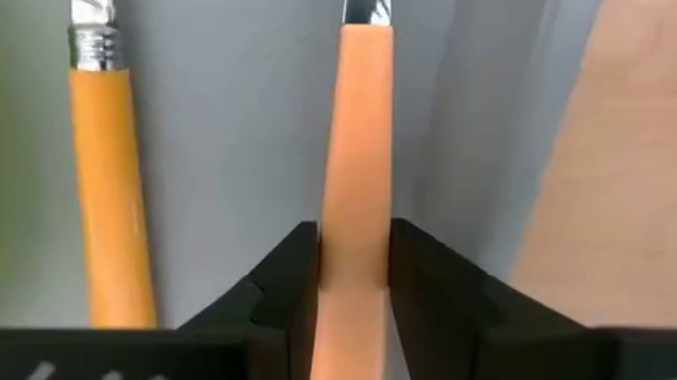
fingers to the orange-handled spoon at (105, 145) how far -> Something like 6.1 centimeters.
